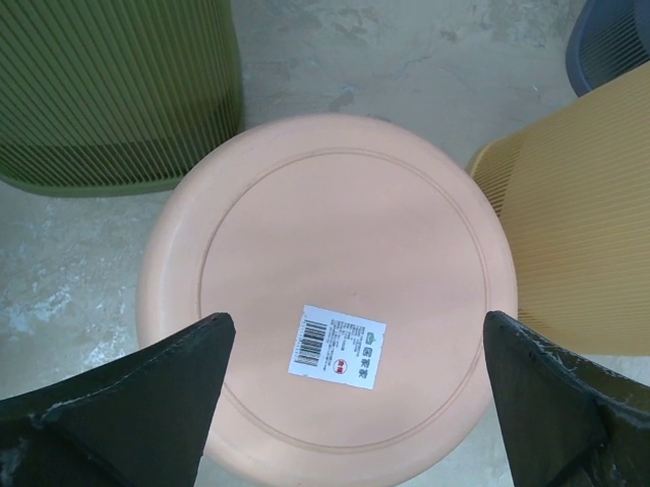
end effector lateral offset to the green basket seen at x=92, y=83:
left by 16.0 cm
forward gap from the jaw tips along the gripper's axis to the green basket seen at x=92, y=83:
15.8 cm
